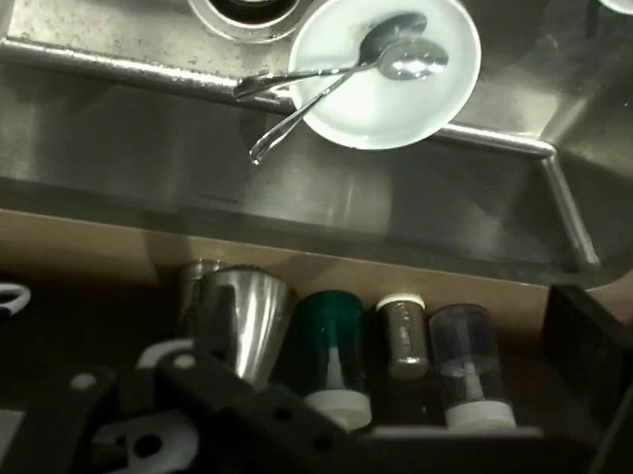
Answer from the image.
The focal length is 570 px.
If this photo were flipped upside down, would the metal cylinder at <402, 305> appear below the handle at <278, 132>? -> no
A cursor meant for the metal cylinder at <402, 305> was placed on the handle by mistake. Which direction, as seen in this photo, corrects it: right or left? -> right
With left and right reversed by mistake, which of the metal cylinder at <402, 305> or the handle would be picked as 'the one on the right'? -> the handle
